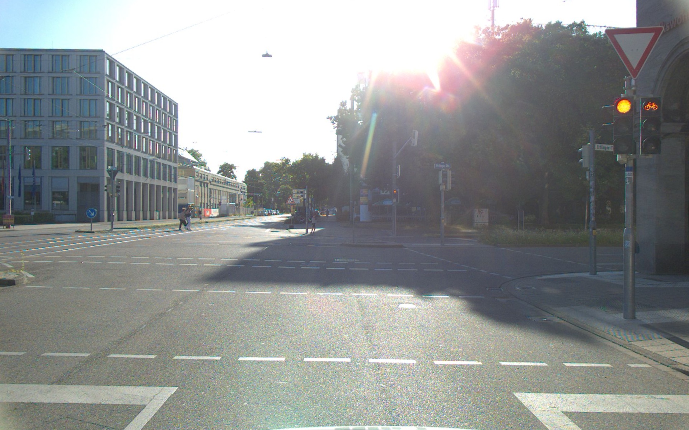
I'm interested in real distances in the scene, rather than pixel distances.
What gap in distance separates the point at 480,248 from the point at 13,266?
639 inches

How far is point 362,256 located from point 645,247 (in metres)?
8.99

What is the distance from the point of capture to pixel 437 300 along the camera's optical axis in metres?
10.8

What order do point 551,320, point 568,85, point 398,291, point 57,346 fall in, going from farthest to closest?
point 568,85 → point 398,291 → point 551,320 → point 57,346

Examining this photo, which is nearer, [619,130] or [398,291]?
[619,130]

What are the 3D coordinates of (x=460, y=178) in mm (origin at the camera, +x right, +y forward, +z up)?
(8258, 43160, 2326)

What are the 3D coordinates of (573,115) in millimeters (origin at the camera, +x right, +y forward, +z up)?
(16477, 42794, 6789)

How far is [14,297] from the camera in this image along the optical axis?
388 inches

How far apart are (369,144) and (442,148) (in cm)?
634

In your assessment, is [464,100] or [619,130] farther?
[464,100]

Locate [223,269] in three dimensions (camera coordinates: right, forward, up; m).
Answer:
(-3.36, 15.32, -1.46)

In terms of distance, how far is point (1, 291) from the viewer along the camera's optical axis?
34.5ft

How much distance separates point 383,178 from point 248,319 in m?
37.6

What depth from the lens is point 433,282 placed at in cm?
1336

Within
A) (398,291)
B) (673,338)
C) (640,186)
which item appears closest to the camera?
(673,338)

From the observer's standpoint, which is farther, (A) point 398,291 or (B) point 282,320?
(A) point 398,291

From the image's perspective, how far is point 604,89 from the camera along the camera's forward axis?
170 ft

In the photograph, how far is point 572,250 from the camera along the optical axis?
22.5 m

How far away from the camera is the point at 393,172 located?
133 ft

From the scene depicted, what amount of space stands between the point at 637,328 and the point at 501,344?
2.28 meters

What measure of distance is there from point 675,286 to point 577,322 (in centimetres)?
382

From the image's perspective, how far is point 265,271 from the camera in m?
15.2

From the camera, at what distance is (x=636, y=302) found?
32.6ft
